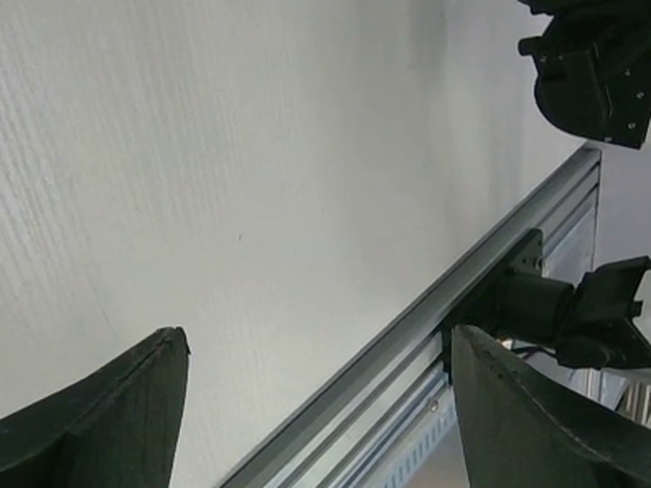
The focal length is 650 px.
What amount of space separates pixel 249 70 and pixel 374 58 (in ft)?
0.35

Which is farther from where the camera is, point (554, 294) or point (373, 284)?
point (554, 294)

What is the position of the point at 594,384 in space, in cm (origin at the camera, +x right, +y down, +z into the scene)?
(38.7, 20.3, 92.6)

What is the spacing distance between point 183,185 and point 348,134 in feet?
0.41

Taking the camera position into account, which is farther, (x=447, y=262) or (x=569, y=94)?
(x=447, y=262)

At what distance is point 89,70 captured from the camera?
0.24 m

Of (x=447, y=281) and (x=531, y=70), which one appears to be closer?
(x=447, y=281)

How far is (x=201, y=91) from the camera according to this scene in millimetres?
284

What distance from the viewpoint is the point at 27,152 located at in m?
0.23

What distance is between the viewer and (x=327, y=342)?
40.6 centimetres

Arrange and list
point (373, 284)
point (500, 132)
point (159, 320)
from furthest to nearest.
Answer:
point (500, 132), point (373, 284), point (159, 320)

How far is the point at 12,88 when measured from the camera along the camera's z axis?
21.7 centimetres

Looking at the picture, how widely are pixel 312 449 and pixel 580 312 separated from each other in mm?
261

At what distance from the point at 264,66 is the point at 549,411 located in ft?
0.83

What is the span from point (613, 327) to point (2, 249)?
445 mm

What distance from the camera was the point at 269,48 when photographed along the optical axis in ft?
1.02

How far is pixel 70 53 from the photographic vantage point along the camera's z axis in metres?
0.23

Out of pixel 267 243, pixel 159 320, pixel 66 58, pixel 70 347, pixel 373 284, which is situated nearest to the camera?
pixel 66 58

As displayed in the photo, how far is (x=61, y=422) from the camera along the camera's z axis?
3.45 inches

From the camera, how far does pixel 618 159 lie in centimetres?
80.6

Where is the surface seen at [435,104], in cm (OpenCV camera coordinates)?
(7.7, -9.7, 45.5)

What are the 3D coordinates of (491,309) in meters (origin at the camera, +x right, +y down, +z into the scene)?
(0.151, 0.059, 0.586)

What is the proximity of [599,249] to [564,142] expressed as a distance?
0.769 ft
